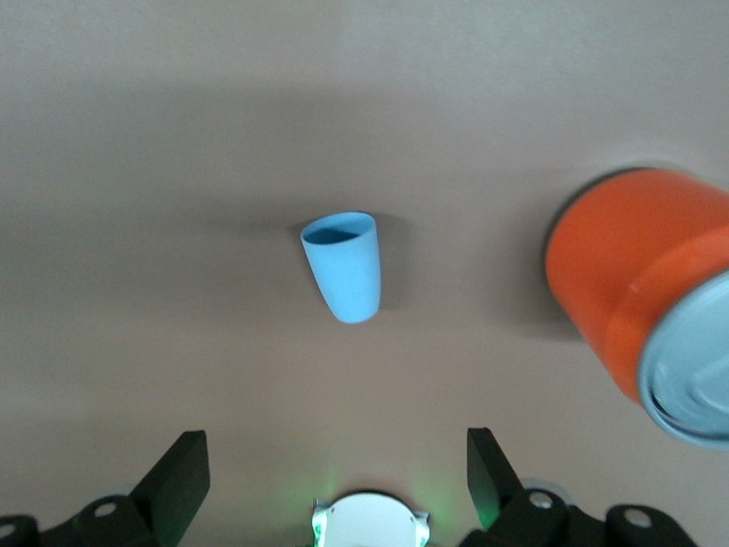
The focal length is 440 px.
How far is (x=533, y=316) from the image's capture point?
0.527 metres

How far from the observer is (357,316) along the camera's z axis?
1.590 feet

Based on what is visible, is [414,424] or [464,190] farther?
[414,424]

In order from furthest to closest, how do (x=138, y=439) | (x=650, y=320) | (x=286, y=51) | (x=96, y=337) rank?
(x=138, y=439), (x=96, y=337), (x=286, y=51), (x=650, y=320)

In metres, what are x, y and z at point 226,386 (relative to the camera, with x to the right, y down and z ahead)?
(-0.196, 0.155, 0.611)

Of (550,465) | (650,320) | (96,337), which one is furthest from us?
(550,465)

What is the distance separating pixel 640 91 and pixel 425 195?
0.729 ft

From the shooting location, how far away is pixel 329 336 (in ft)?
1.842

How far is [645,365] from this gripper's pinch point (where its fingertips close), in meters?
0.251

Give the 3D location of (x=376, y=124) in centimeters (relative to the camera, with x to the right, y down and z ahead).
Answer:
(0.9, -15.1, 44.2)

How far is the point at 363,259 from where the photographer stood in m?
0.444

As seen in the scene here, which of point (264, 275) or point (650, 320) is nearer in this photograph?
point (650, 320)

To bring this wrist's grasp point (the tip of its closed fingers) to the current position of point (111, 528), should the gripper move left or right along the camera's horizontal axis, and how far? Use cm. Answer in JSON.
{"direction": "left", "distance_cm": 4.6}

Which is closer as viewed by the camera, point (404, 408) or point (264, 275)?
point (264, 275)

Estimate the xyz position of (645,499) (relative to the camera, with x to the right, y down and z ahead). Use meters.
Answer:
(0.414, 0.335, 0.651)

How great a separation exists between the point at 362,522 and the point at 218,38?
651 millimetres

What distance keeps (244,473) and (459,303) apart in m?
0.441

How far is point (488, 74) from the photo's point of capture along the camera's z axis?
414 mm

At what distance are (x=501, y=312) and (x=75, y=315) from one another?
0.546 meters

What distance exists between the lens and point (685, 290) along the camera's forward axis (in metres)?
0.290

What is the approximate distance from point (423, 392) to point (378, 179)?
293 millimetres

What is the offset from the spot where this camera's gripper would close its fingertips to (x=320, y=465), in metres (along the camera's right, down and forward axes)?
(-0.060, 0.230, 0.504)

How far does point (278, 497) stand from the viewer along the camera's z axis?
708mm

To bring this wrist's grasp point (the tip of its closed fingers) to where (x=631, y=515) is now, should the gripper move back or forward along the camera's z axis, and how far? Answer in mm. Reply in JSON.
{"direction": "back", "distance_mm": 68}

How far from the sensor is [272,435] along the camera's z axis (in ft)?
2.121

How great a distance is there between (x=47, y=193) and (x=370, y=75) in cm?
39.0

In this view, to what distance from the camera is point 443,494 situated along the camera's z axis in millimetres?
677
